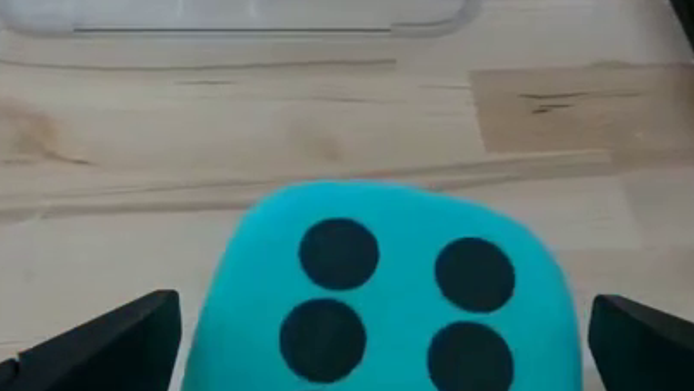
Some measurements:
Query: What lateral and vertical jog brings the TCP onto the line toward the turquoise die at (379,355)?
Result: Left: 2 millimeters; down: 3 millimeters
